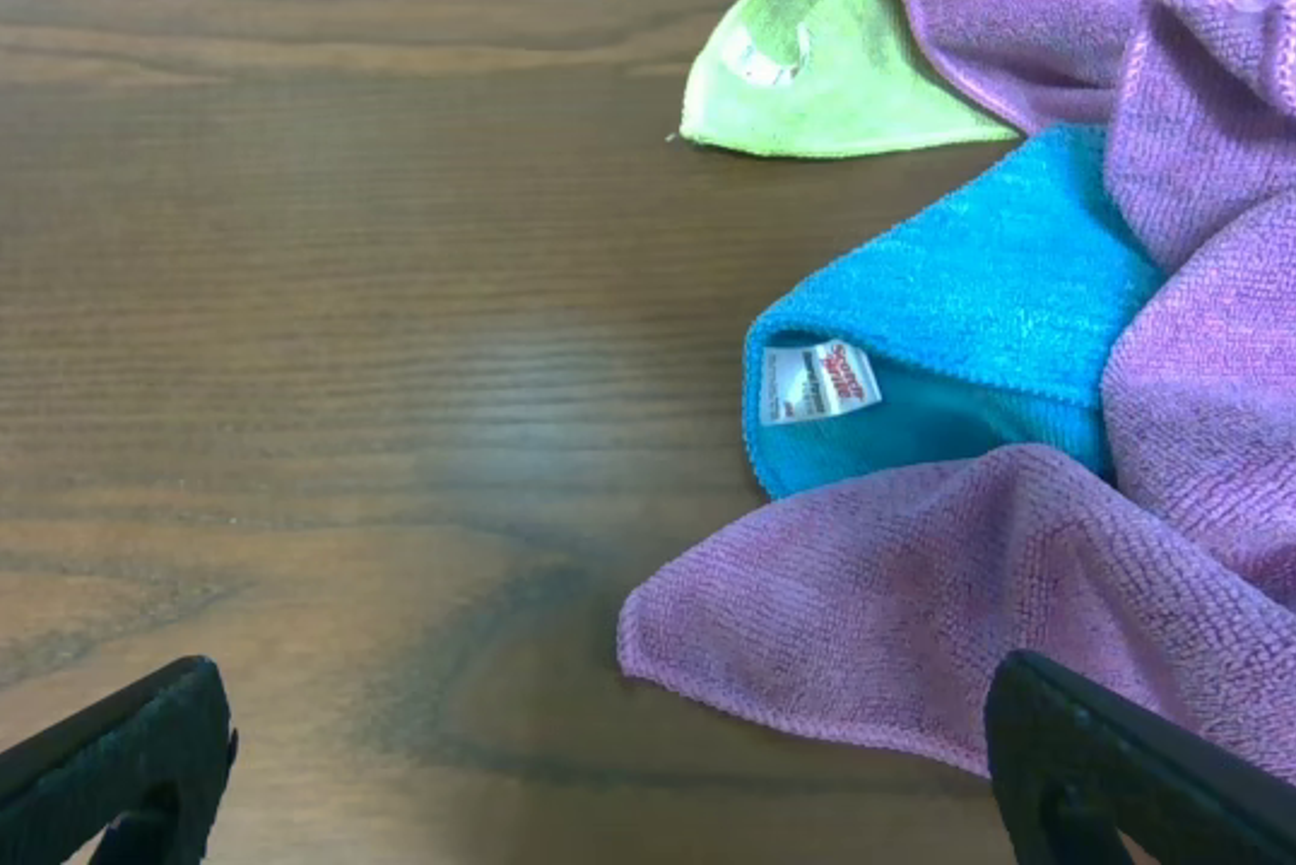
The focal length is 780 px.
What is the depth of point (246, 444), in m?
0.205
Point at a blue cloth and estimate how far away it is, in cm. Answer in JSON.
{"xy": [984, 299], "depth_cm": 20.1}
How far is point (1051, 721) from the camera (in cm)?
7.8
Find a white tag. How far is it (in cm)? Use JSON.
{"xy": [820, 379], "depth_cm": 20.2}
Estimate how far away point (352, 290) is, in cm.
23.0
